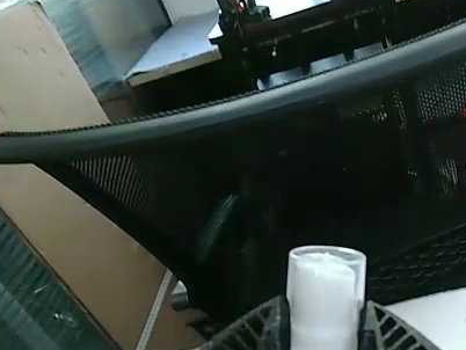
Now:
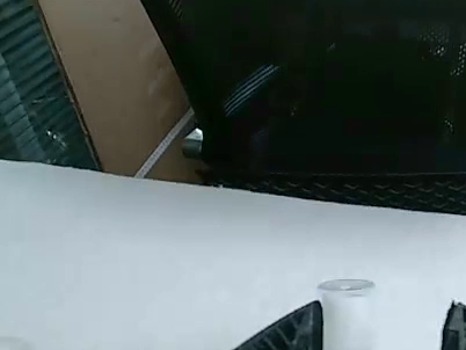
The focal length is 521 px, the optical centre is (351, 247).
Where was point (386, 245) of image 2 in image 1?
out of view
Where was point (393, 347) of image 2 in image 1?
out of view
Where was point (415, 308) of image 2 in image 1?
out of view
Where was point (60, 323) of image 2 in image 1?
out of view
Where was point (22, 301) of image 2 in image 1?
out of view
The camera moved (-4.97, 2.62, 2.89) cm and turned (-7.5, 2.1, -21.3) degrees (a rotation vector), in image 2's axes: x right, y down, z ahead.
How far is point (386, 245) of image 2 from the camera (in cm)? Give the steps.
In image 1: out of view, so can't triangulate
Depth ≈ 40.0 cm
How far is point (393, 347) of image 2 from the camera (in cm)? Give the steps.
In image 1: out of view, so can't triangulate
Depth ≈ 32.9 cm
